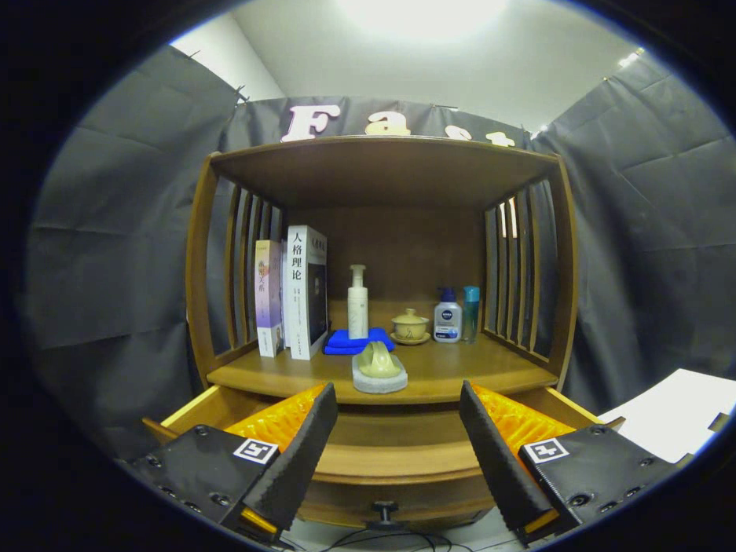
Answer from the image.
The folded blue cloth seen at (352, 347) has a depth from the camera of 47 centimetres.
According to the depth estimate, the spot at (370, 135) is 31 centimetres from the camera.
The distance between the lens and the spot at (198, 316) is 31 centimetres.
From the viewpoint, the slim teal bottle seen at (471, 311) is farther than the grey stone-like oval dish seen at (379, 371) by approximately 20 centimetres.
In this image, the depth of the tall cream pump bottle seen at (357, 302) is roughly 54 centimetres.
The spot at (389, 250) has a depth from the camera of 64 centimetres.
